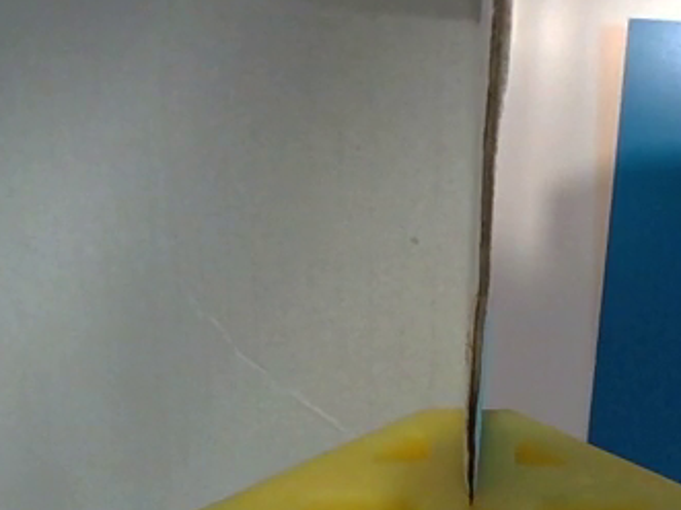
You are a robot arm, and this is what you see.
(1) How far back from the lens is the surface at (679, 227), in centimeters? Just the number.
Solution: 41.9
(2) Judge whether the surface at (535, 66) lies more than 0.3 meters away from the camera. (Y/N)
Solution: Y
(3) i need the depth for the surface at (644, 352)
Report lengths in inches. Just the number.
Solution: 16.7
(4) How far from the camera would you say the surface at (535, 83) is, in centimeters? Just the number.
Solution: 44.6
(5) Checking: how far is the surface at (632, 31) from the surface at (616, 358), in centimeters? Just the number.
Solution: 18.2
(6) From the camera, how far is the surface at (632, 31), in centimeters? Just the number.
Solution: 42.8
